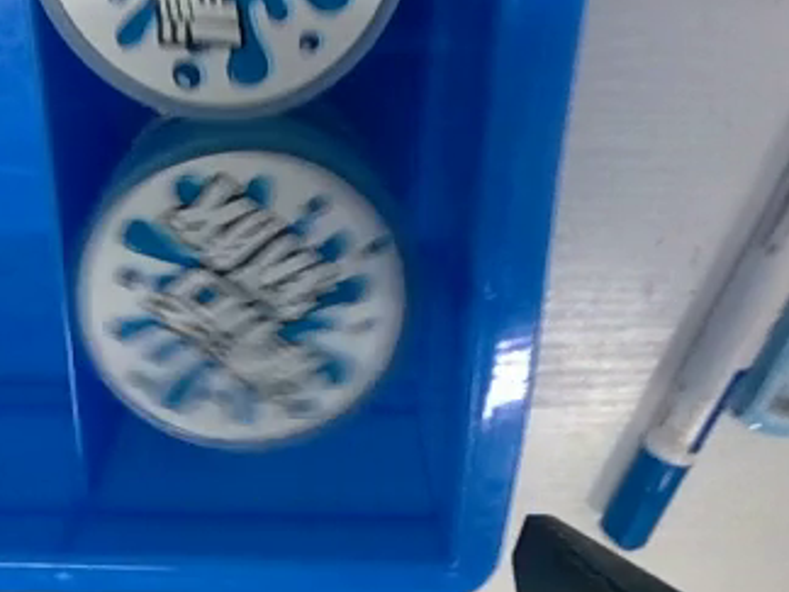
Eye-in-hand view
how much further forward from the jaw tips to the pen at <756, 298>
Give it in millimetres. Tell me briefly.
=> 101mm from the fingertips.
To center the gripper on the pen at <756, 298>, go left or right? Tell me briefly.
=> That's right.
